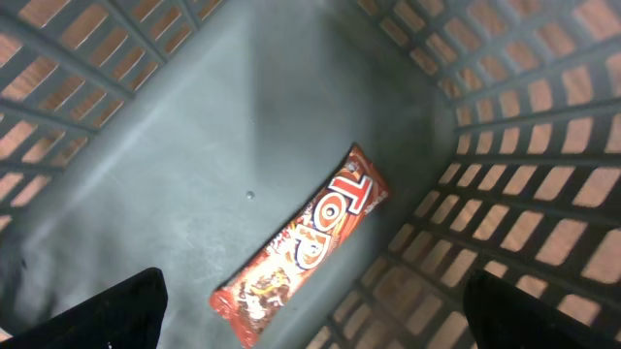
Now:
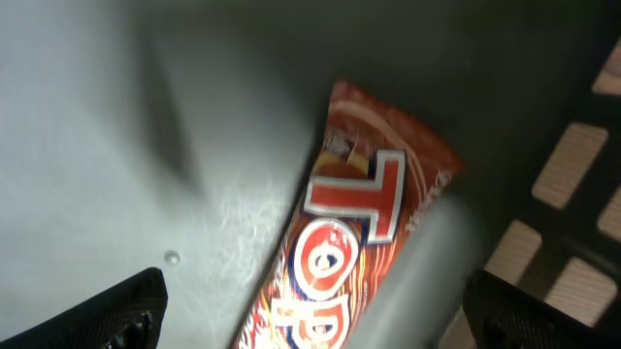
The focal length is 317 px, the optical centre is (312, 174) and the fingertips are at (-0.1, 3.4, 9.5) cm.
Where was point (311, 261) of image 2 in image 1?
[324, 209]
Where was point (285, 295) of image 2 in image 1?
[306, 222]
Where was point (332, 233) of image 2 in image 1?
[337, 199]
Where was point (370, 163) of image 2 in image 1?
[360, 177]
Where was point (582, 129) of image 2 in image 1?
[433, 193]
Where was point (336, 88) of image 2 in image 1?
[354, 148]
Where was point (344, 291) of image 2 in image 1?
[330, 233]
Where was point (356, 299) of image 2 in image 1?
[333, 240]
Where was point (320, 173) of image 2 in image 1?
[340, 174]
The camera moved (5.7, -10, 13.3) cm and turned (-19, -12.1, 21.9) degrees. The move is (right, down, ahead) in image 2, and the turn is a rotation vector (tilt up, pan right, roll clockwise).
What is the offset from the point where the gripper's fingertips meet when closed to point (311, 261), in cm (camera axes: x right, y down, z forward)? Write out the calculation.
In image 1: (324, 209)
Lens distortion: small
Without the rotation = (324, 209) rotated by (19, 12.1, -21.9) degrees = (385, 83)
Parallax in y = 83 − 261 = -178 px
Pixels from centre = 83 − 174 = -91 px
Depth = (focal length × move down − pixels from centre × move ahead) / parallax = (317 × (-10) − (-91) × 13.3) / (-178) = (-3170 − (-1210.3)) / (-178) = -1959.7 / (-178) = 11.0 cm
Right of the camera = (x − centre x) × depth / focal length = (311 − 312) × 11.0 / 317 = 0.0 cm
Down from the camera = (y − centre y) × depth / focal length = (261 − 174) × 11.0 / 317 = 3.0 cm
Offset = (right, down, depth) − fingertips = (0.0, 3.0, 11.0) − (-0.1, 3.4, 9.5) = (0.1, -0.4, 1.5) cm
Between the fingers? maybe
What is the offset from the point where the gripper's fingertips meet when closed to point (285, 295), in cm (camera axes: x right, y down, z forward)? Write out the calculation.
In image 1: (306, 222)
Lens distortion: small
Without the rotation = (306, 222) rotated by (19, 12.1, -21.9) degrees = (371, 104)
Parallax in y = 104 − 295 = -191 px
Pixels from centre = 104 − 174 = -70 px
Depth = (focal length × move down − pixels from centre × move ahead) / parallax = (317 × (-10) − (-70) × 13.3) / (-191) = (-3170 − (-931)) / (-191) = -2239 / (-191) = 11.7 cm
Right of the camera = (x − centre x) × depth / focal length = (285 − 312) × 11.7 / 317 = -1.0 cm
Down from the camera = (y − centre y) × depth / focal length = (295 − 174) × 11.7 / 317 = 4.5 cm
Offset = (right, down, depth) − fingertips = (-1.0, 4.5, 11.7) − (-0.1, 3.4, 9.5) = (-0.9, 1.1, 2.2) cm
Between the fingers? no
